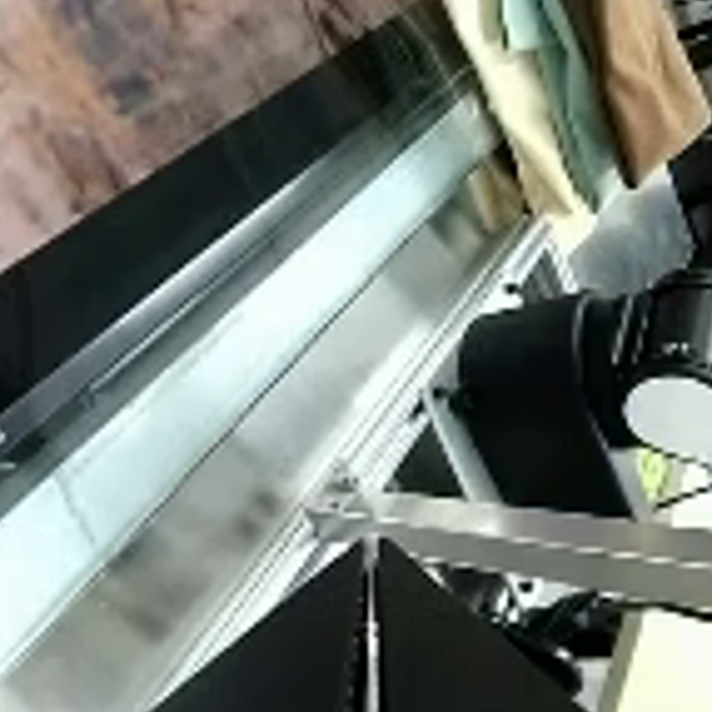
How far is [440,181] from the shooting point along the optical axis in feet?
2.375

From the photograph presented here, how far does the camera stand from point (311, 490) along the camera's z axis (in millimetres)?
547

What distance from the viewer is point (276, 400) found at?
0.543m

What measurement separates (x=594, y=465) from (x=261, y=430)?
192 mm

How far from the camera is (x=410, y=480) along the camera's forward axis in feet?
1.966

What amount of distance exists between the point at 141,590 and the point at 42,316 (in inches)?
4.33

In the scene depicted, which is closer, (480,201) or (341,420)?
(341,420)

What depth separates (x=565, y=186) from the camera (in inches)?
31.95

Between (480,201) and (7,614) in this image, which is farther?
(480,201)

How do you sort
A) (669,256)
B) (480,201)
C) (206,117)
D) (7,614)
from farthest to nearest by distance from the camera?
(669,256), (480,201), (206,117), (7,614)

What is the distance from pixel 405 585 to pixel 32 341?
32.6 centimetres

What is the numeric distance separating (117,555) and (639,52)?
0.511m

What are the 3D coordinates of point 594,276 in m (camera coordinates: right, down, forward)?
(0.179, -0.060, 0.896)

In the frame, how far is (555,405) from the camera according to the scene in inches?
24.34

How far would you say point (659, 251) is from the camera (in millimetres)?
1040

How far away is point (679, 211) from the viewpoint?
1.117m

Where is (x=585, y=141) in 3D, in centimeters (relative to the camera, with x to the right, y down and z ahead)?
(15.2, -14.2, 79.9)

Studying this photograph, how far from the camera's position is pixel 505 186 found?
80.1 centimetres

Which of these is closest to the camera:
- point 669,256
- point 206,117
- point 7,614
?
point 7,614

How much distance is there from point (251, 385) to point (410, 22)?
317 mm

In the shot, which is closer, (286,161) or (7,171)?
(7,171)

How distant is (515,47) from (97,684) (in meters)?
0.501

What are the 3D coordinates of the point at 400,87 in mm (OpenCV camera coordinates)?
(27, -160, 720)
